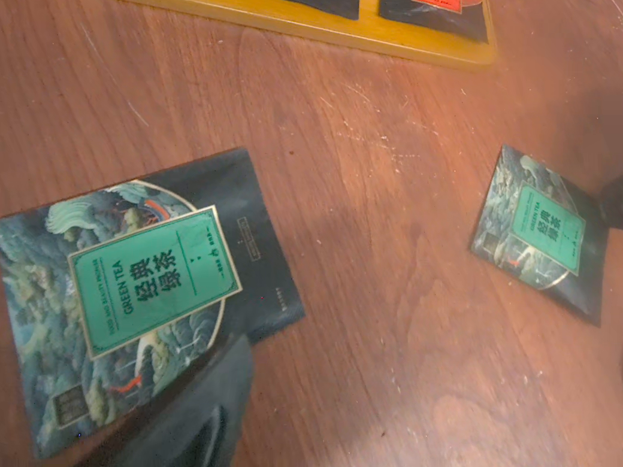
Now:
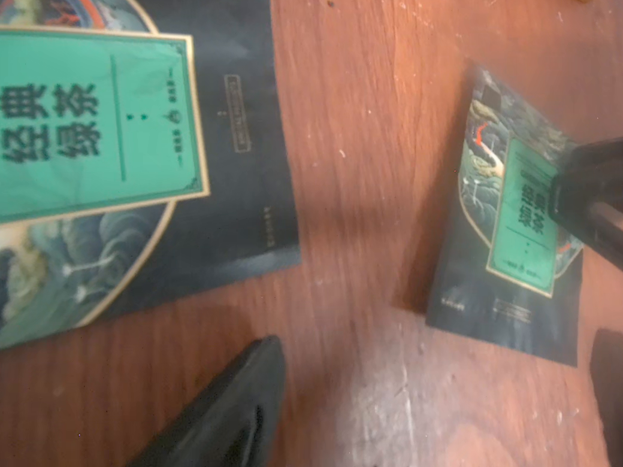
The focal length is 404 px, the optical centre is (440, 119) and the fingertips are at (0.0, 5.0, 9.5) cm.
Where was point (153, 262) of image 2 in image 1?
[220, 335]
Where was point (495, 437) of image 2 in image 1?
[472, 401]
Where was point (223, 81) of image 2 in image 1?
[237, 223]
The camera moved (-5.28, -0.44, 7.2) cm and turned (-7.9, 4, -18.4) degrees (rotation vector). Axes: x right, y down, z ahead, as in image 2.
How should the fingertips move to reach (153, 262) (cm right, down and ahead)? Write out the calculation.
Same point in image 1: (220, 335)
Lens distortion: small, but non-square pixels can throw off triangulation
Estimated depth ≈ 8.9 cm
Right of the camera ≈ -6.4 cm
Down from the camera ≈ 2.9 cm
From the fingertips = (right, down, depth) - fingertips = (-6.4, 2.9, 8.9) - (0.0, 5.0, 9.5) = (-6.4, -2.1, -0.6) cm
Between the fingers? no
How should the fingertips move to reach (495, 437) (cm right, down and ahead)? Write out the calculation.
Same point in image 1: (472, 401)
Lens distortion: small
Without the rotation = (472, 401) rotated by (7.9, -4, 18.4) degrees = (367, 319)
Shift in x = 367 - 495 = -128 px
Pixels from centre = 367 - 440 = -73 px
Depth = (focal length × move right - pixels from centre × move ahead) / shift = (404 × (-5.28) - (-73) × 7.2) / (-128) = (-2133.12 - (-525.6)) / (-128) = -1607.52 / (-128) = 12.6 cm
Right of the camera ≈ 1.7 cm
Down from the camera ≈ 9.3 cm
From the fingertips = (right, down, depth) - fingertips = (1.7, 9.3, 12.6) - (0.0, 5.0, 9.5) = (1.7, 4.3, 3.1) cm
Between the fingers? no
